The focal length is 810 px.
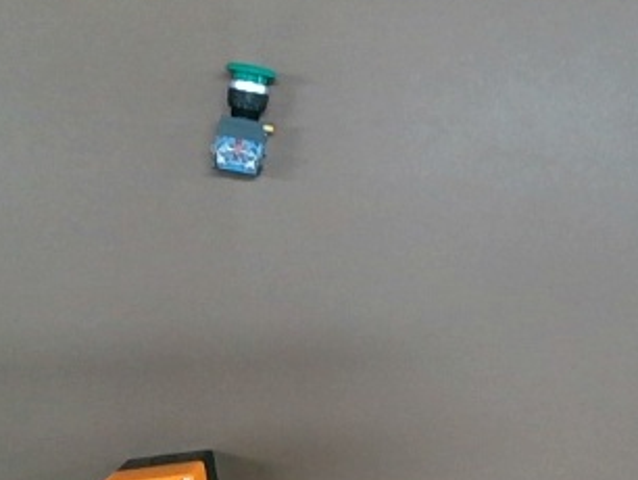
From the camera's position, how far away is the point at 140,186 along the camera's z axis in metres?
0.639

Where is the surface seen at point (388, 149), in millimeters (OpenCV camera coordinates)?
(54, -68, 616)

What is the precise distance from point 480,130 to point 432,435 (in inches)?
9.39

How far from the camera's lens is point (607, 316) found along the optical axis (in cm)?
60.3

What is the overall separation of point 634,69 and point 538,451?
0.301 meters

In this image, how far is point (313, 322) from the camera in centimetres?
62.9

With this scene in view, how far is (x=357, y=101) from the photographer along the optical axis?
61.7 centimetres

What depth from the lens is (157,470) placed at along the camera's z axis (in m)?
0.601

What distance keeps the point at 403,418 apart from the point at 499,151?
21.9 cm

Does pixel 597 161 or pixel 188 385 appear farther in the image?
pixel 188 385

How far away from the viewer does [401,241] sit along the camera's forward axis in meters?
0.618

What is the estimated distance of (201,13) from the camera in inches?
24.70

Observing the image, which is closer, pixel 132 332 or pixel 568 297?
pixel 568 297

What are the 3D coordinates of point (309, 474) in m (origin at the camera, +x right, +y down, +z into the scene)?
(-0.007, 0.187, 0.635)

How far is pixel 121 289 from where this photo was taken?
644 mm

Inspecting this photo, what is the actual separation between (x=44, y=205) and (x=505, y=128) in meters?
0.358

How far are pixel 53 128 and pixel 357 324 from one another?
277 millimetres

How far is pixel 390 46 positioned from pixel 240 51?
113 millimetres

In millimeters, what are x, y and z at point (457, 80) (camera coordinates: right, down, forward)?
(105, -119, 608)

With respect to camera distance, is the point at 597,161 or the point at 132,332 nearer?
the point at 597,161

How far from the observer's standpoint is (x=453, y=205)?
0.613 metres
